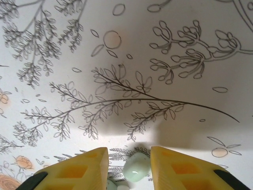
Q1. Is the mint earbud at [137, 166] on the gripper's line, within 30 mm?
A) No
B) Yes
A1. B)

